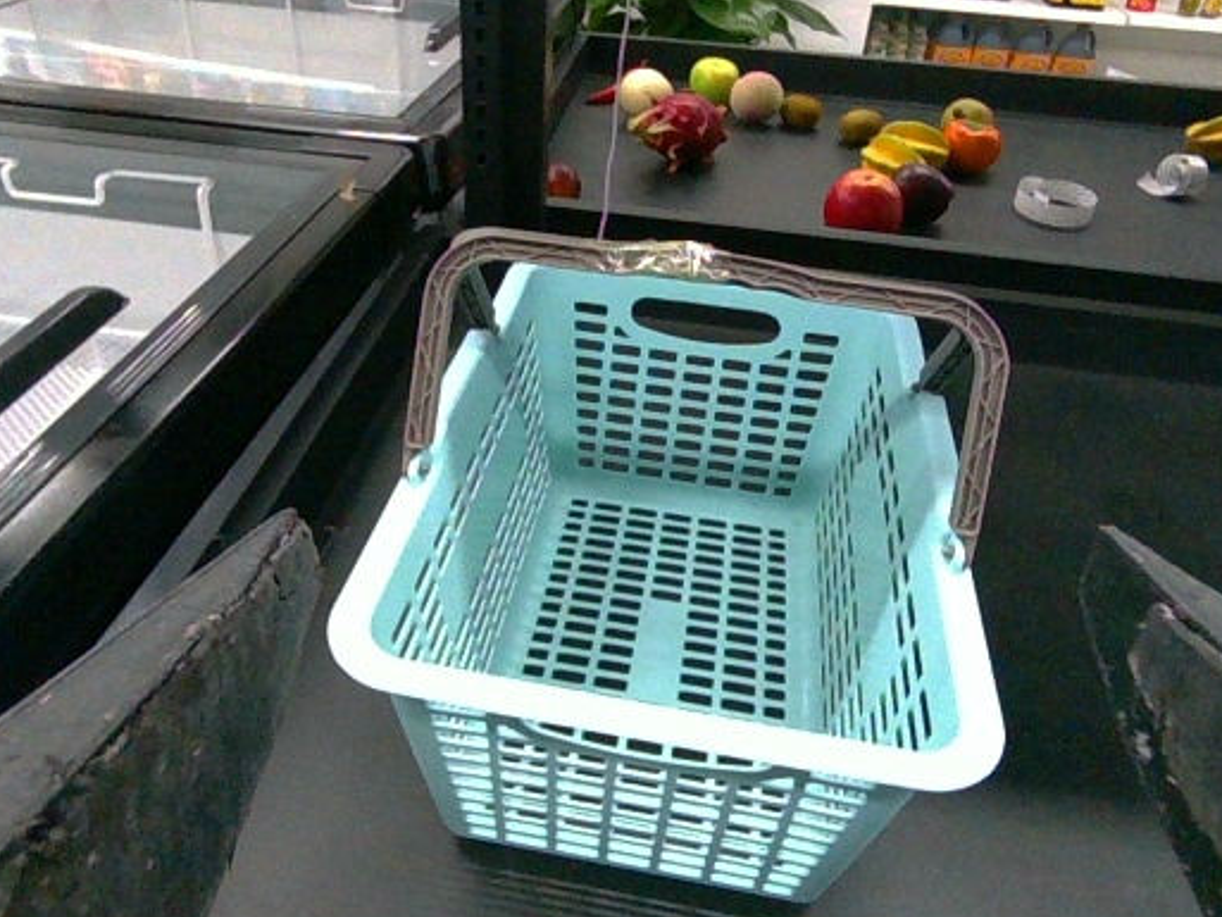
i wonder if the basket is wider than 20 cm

Yes.

